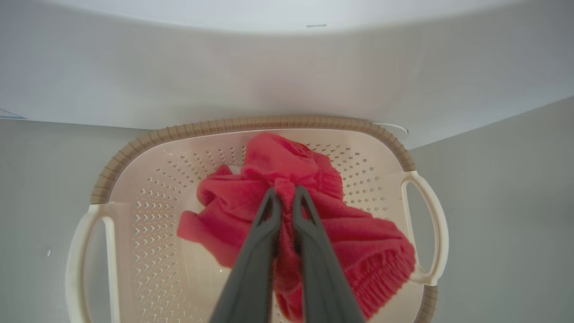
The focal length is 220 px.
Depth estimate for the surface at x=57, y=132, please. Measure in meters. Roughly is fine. Looks like 0.17 meters.
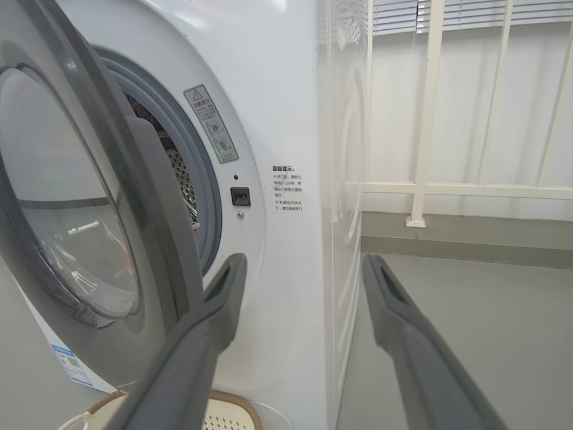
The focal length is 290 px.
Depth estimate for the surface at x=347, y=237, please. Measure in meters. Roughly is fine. Looks like 0.49 meters.
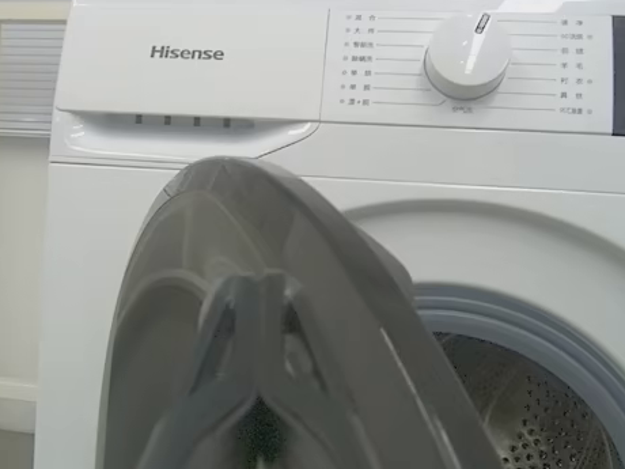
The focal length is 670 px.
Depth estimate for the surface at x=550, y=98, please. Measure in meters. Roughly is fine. Looks like 0.46 meters.
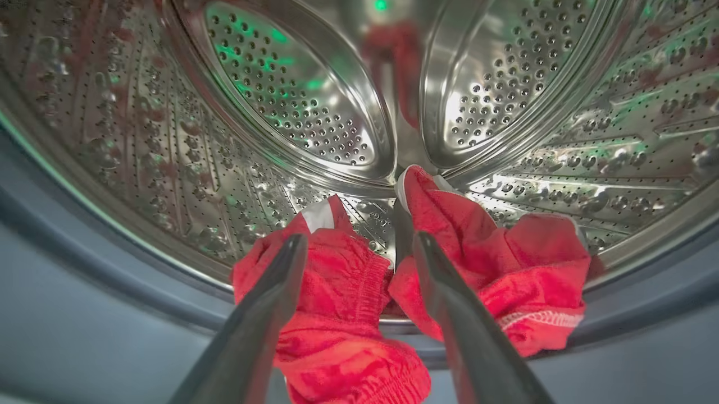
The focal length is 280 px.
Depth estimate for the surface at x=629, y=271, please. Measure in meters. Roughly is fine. Looks like 0.11 meters.
